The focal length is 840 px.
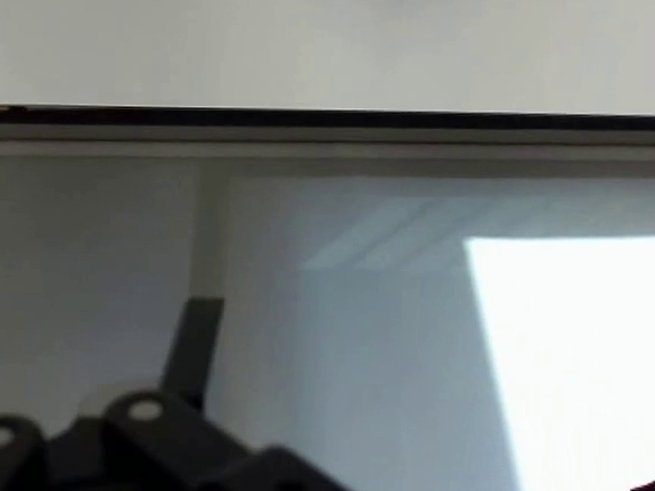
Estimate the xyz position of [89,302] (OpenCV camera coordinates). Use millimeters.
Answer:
(-323, 77, 1120)

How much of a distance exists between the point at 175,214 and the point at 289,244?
17.7 centimetres

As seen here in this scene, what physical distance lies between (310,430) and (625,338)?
427mm

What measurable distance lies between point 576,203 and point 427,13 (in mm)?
902

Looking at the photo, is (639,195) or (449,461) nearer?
(449,461)

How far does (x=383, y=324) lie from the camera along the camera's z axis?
1.105m

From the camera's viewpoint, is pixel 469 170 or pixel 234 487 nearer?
pixel 234 487

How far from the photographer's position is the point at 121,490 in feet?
0.370

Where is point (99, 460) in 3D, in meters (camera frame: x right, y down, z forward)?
(-0.031, 0.029, 0.111)

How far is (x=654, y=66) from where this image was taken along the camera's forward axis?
0.435 m

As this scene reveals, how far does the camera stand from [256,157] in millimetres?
1297

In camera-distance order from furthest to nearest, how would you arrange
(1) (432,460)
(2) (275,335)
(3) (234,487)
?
1. (2) (275,335)
2. (1) (432,460)
3. (3) (234,487)

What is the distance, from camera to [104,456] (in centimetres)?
11.1

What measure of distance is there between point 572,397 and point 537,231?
10.44 inches

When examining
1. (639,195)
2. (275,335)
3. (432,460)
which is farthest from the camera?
(639,195)

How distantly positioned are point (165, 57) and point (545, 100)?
0.201 metres

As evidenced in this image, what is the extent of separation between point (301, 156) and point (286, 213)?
12.1 cm

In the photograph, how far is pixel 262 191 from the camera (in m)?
1.251

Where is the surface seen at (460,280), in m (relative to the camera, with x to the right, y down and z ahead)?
(0.181, 0.048, 1.152)

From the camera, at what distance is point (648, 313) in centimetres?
112.7

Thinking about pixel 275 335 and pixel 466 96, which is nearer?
pixel 466 96

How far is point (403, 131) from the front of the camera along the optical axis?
1.343m

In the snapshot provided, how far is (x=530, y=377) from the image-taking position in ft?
3.470
